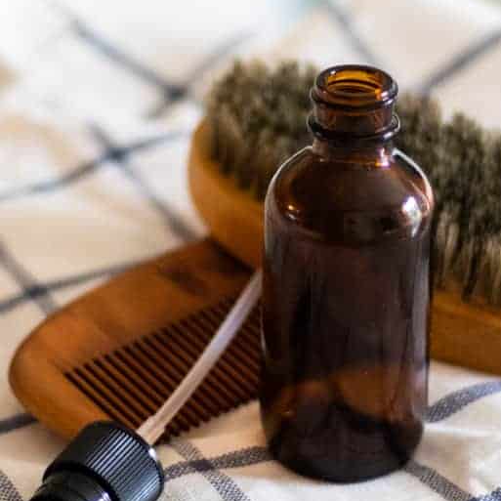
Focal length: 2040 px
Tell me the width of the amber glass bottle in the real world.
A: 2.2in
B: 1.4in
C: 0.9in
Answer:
B
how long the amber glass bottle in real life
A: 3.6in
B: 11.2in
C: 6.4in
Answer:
A
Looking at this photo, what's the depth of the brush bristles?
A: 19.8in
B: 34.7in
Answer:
A
